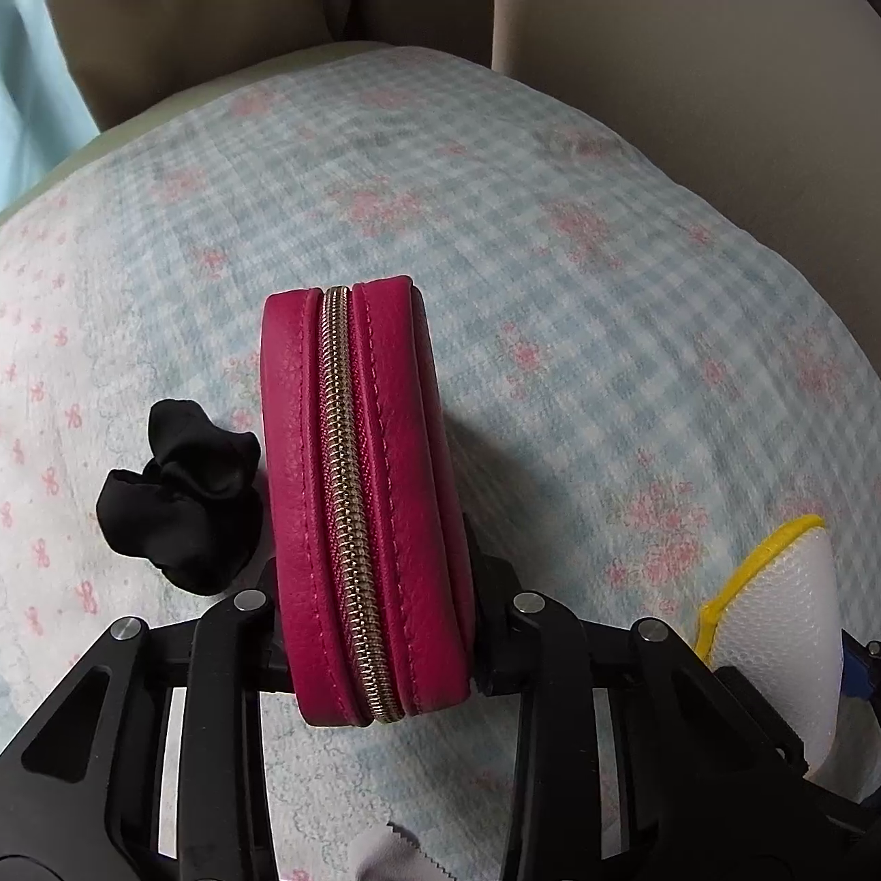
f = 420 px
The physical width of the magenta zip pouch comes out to 35 millimetres.
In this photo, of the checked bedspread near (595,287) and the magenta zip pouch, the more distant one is the checked bedspread.
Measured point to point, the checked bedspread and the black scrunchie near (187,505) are 195 millimetres apart.
